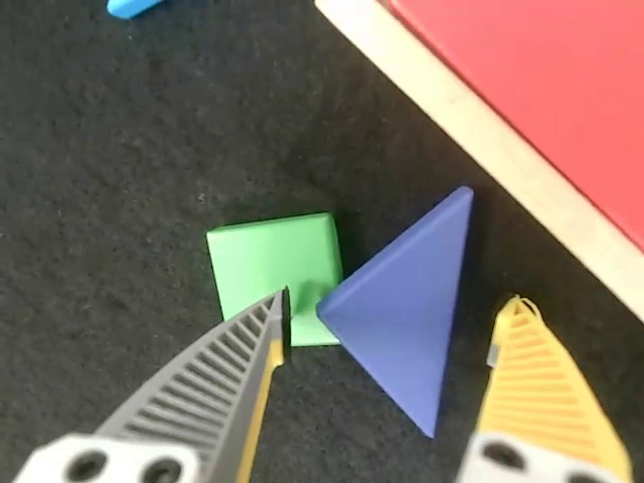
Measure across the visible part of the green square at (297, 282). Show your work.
Real size ≈ 3.5 cm
Edge pixels: (218, 294), (341, 276)
Size in pixels = √((341 - 218)² + (294 - 276)²) = 124 px
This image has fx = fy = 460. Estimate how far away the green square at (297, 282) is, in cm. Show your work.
Depth = focal length · real size / size in pixels = 460 · 3.5 / 124 = 13.0 cm
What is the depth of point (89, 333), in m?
0.160
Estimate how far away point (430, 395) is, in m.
0.115
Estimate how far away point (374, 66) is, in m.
0.111
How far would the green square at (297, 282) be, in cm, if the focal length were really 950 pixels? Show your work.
Depth = focal length · real size / size in pixels = 950 · 3.5 / 124 = 26.8 cm
